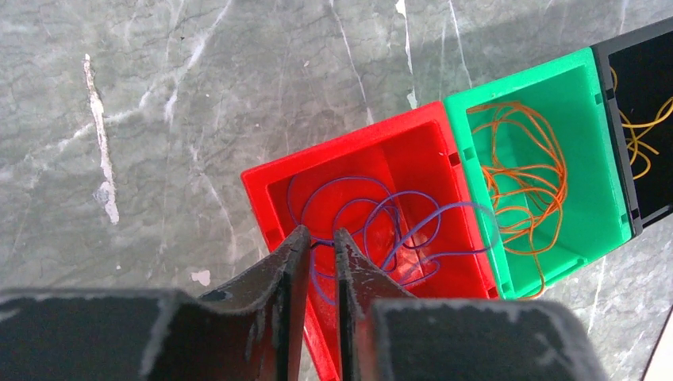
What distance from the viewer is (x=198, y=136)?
23.0 cm

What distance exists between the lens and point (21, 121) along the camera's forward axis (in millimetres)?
201

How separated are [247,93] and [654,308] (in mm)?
485

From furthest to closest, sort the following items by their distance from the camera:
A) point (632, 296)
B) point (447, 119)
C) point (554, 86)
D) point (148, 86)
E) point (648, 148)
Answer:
point (632, 296) → point (648, 148) → point (554, 86) → point (148, 86) → point (447, 119)

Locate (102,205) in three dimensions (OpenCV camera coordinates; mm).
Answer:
(-148, 8, 216)

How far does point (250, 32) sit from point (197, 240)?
14.8cm

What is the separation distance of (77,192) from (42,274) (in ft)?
0.178

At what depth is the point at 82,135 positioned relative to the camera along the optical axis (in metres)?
0.210

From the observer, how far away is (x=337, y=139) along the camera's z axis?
0.586ft

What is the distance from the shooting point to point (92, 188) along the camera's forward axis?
214 mm

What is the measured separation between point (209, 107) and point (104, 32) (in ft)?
0.246

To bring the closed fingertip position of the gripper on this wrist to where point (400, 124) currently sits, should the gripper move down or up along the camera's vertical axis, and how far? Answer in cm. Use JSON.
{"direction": "up", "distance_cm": 5.5}

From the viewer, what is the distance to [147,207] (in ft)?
0.734

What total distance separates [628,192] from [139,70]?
345mm

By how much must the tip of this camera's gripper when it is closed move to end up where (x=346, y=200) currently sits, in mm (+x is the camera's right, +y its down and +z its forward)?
(14, -11, 112)

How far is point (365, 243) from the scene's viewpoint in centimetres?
26.5

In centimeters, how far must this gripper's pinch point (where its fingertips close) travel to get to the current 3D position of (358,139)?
5.8

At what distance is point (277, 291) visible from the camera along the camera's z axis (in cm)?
8.3

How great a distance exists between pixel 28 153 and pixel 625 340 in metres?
0.558

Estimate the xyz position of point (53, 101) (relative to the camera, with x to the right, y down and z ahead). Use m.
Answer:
(-0.171, -0.055, 0.205)

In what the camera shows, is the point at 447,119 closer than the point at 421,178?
Yes

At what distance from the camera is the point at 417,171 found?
231 millimetres

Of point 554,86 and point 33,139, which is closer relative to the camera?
point 33,139

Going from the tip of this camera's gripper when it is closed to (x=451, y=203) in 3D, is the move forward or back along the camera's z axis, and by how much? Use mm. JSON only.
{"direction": "forward", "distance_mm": 57}

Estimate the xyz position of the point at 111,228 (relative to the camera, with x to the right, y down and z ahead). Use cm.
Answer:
(-14.4, 2.3, 21.8)

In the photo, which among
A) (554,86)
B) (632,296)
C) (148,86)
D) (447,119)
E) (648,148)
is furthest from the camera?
(632,296)

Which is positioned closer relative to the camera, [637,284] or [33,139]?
[33,139]
